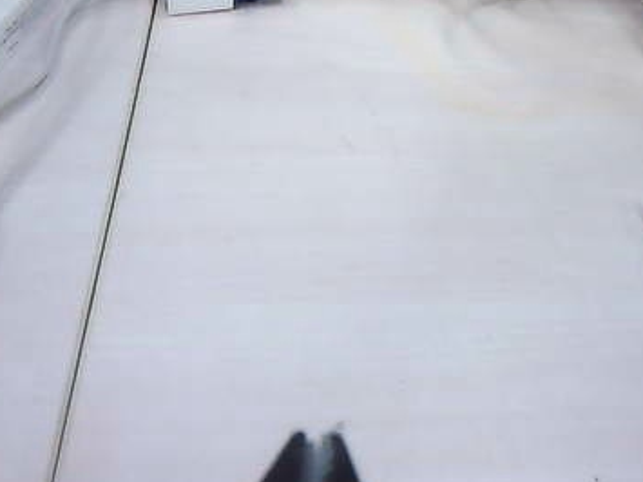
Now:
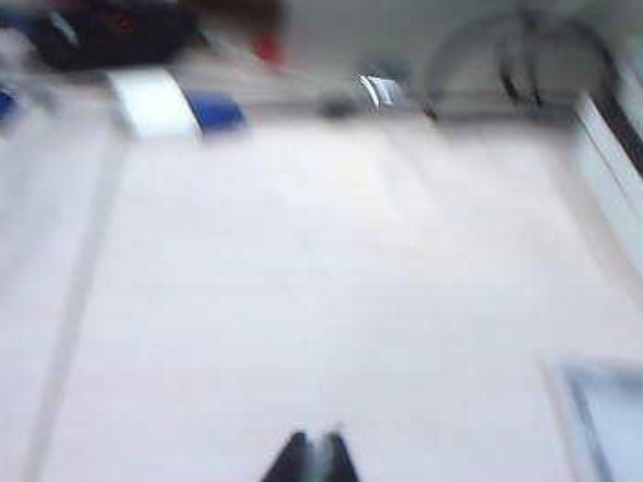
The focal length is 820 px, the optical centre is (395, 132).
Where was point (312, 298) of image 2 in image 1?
[380, 153]
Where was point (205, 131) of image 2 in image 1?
[246, 5]
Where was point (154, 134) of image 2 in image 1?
[190, 4]
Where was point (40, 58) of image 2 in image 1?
out of view
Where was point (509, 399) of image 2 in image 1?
[612, 245]
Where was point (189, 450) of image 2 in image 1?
[259, 298]
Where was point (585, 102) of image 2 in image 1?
out of view
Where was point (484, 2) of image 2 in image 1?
out of view
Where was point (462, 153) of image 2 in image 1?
[527, 18]
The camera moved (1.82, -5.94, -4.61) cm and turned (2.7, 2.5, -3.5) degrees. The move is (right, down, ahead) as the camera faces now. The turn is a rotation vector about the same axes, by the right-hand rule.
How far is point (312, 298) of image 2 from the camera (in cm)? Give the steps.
Same point in image 1: (380, 153)
Lens distortion: small
Corrected for the turn = (380, 153) rotated by (-2.7, -2.5, 3.5) degrees = (342, 190)
Shift in y = 190 - 298 = -108 px
Pixels from centre = 190 - 132 = 58 px
Depth = (focal length · move down - pixels from centre · move ahead) / shift = (820 · (-5.94) - 58 · (-4.61)) / (-108) = (-4870.8 - (-267.38)) / (-108) = -4603.42 / (-108) = 42.6 cm
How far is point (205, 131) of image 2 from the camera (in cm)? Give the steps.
Same point in image 1: (246, 5)
Lens distortion: small
Corrected for the turn = (246, 5) rotated by (-2.7, -2.5, 3.5) degrees = (217, 33)
Shift in y = 33 - 131 = -98 px
Pixels from centre = 33 - 132 = -99 px
Depth = (focal length · move down - pixels from centre · move ahead) / shift = (820 · (-5.94) - (-99) · (-4.61)) / (-98) = (-4870.8 - 456.39) / (-98) = -5327.19 / (-98) = 54.4 cm
